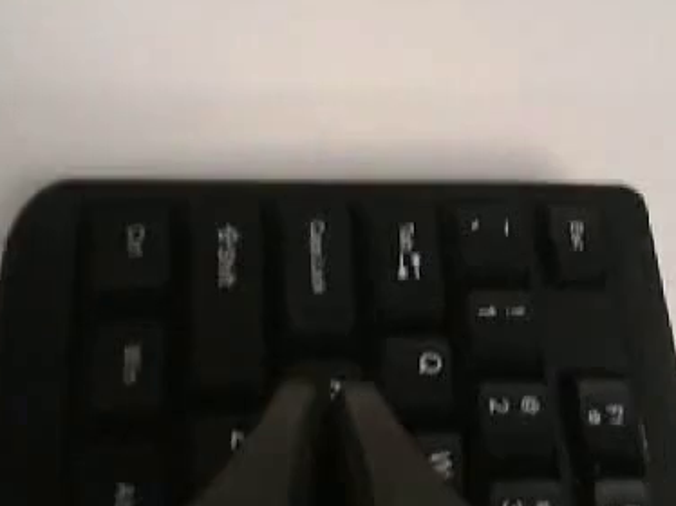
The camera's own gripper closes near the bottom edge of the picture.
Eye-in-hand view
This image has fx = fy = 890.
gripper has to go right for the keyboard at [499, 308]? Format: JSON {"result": true}
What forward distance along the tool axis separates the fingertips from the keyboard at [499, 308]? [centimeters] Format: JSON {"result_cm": 6.5}
